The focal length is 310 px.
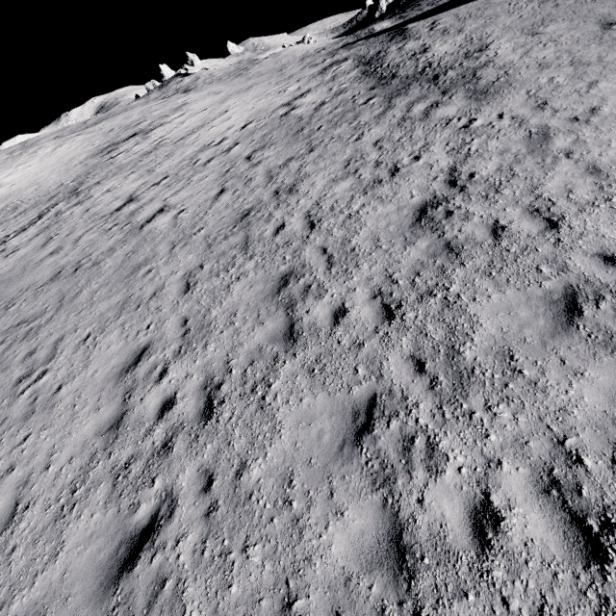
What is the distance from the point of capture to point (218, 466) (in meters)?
5.31

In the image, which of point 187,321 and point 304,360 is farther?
point 187,321

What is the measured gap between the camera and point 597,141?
26.3ft

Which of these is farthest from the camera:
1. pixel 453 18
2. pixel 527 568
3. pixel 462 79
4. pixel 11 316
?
pixel 453 18

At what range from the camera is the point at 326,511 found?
14.4ft

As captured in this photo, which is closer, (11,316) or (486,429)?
(486,429)

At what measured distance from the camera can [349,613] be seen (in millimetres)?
3648

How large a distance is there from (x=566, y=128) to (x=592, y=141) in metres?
1.03

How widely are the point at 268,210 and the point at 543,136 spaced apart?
8439mm

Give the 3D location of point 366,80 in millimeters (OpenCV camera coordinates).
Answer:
(3134, -12252, 16578)

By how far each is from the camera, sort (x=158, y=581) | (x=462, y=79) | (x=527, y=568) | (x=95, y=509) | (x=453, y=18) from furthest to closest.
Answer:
(x=453, y=18) → (x=462, y=79) → (x=95, y=509) → (x=158, y=581) → (x=527, y=568)

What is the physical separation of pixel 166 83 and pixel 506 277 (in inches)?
2274

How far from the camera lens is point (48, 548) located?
5.21 metres

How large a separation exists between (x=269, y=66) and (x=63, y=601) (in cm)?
4072

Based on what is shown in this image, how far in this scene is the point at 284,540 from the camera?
431cm

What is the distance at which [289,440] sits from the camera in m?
5.24

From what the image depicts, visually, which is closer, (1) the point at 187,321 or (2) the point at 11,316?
(1) the point at 187,321

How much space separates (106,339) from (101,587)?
18.6 feet

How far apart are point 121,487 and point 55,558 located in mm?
1277

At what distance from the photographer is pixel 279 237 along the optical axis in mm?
9328

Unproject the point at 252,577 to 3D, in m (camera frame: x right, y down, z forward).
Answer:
(-0.74, 3.62, 4.14)

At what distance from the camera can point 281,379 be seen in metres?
6.11

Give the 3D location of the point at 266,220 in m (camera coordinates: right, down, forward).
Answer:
(-1.38, -2.87, 10.16)
